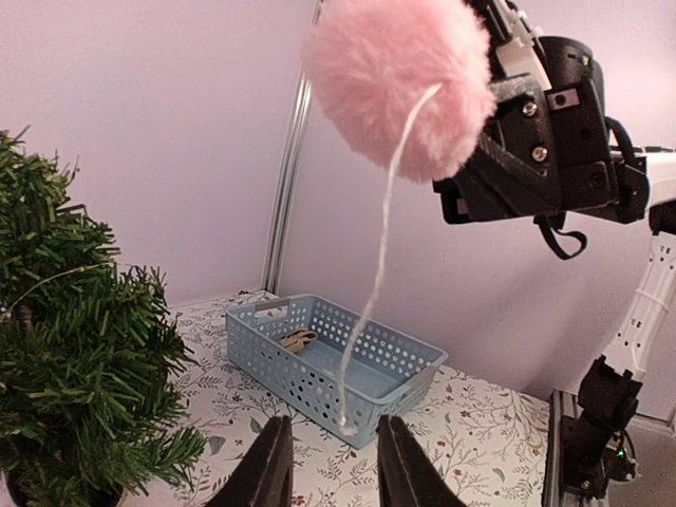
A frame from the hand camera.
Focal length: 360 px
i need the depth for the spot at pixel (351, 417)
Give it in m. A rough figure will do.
0.39 meters, roughly.

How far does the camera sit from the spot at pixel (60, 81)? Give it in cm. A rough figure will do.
Roughly 40 centimeters from the viewpoint.

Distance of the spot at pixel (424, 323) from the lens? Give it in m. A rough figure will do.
Roughly 0.74 meters.

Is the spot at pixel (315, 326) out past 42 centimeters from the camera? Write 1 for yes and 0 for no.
1

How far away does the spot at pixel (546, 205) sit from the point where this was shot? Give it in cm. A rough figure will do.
Depth: 14 centimeters.

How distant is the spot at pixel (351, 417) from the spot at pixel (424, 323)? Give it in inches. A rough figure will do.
Roughly 16 inches in a straight line.

